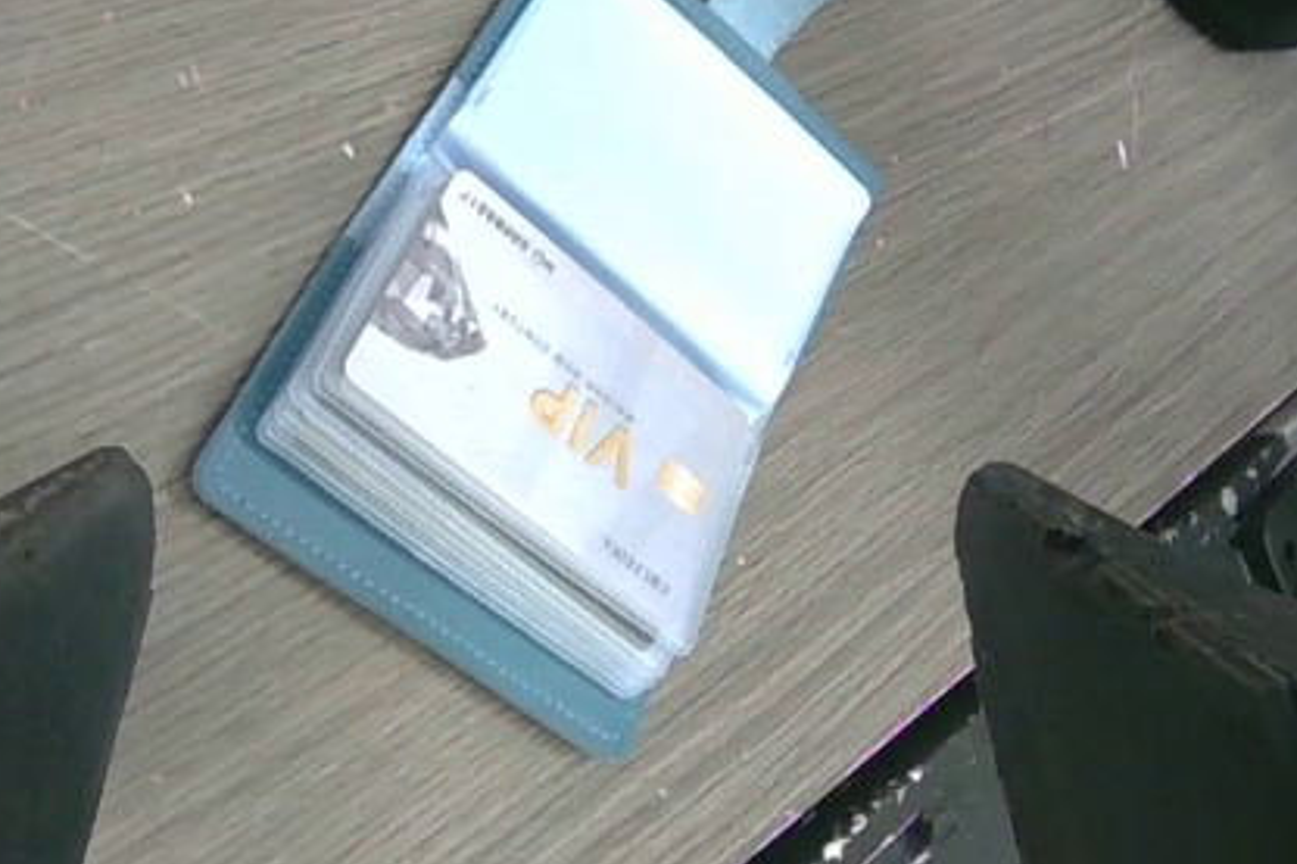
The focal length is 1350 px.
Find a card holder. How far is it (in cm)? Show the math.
Position in the image: (615, 110)
Endpoints: (419, 126), (796, 357)
Apparent size = √((796 − 419)² + (357 − 126)²) = 442 px
Actual size ≈ 9.9 cm
Depth = focal length × actual size ÷ apparent size = 1350 × 9.9 ÷ 442 = 30.2 cm
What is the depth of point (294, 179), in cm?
25.8
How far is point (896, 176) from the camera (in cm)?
34.8
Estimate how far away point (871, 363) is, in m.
0.33
